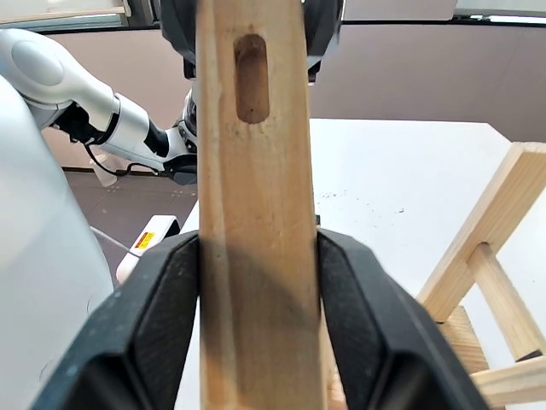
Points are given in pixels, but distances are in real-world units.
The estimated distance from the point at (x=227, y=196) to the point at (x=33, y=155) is 26 cm.
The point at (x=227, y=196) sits 9 cm from the camera.
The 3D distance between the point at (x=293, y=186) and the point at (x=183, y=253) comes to 4 cm.
